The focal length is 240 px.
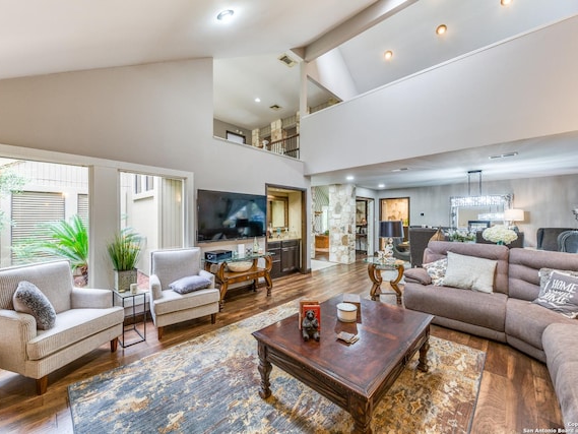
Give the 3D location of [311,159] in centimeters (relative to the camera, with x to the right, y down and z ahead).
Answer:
(50, -130, 545)

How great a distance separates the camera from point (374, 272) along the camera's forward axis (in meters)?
3.98

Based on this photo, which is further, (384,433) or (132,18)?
(132,18)

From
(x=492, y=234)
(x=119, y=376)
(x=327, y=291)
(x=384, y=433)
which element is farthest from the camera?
(x=327, y=291)

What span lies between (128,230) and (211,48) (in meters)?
2.92

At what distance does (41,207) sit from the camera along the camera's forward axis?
271 cm

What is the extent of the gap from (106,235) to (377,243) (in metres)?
7.93

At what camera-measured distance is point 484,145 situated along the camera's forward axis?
11.2 ft

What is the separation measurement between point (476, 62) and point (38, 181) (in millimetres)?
5691

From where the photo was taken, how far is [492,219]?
22.8 feet

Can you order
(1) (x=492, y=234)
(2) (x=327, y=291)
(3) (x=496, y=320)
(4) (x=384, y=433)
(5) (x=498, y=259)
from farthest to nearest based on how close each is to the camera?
(2) (x=327, y=291)
(1) (x=492, y=234)
(5) (x=498, y=259)
(3) (x=496, y=320)
(4) (x=384, y=433)

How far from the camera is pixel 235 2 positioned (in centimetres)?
252

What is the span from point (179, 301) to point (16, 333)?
1.27 meters

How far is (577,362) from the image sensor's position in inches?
62.4

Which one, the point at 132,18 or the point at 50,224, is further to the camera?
the point at 50,224

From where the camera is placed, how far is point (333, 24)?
14.7 ft

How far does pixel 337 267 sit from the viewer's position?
6.49m

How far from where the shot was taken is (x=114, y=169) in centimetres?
300

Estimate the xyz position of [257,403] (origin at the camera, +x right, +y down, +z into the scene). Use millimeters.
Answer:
(-232, 1359, 1770)

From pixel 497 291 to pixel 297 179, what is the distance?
153 inches

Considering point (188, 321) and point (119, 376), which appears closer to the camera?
point (119, 376)

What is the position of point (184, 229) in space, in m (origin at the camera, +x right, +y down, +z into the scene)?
(-1.65, 0.19, 3.79)

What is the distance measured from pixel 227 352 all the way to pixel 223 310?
1.18 meters
